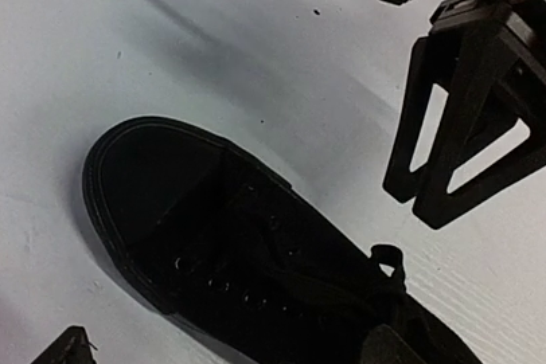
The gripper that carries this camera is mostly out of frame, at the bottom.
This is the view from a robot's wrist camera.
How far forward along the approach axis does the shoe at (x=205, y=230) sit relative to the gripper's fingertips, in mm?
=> Approximately 86 mm.
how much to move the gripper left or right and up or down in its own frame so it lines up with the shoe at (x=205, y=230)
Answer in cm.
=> You'd move 1.2 cm left and 3.6 cm down.
